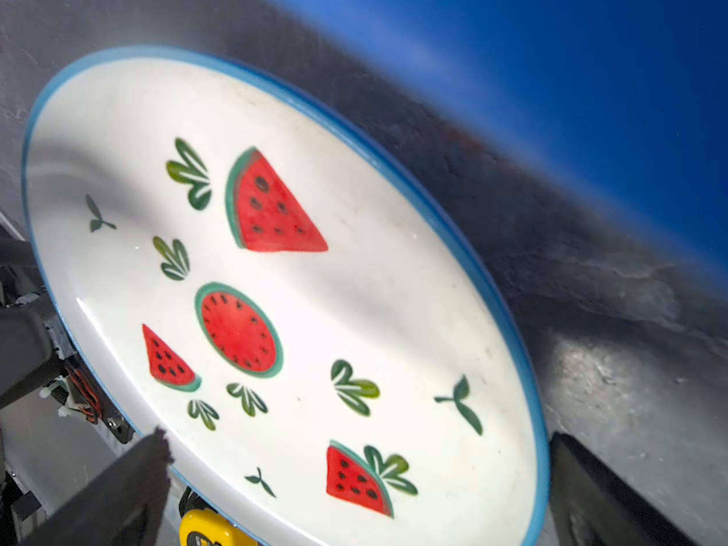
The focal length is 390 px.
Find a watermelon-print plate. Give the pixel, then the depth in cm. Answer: (274, 321), 14 cm
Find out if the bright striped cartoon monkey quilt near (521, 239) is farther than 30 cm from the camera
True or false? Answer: This photo doesn't show any bright striped cartoon monkey quilt.
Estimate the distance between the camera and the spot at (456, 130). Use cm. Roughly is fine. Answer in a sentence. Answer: The distance between the lens and the spot at (456, 130) is 11 cm.
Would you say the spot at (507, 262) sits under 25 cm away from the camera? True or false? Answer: true
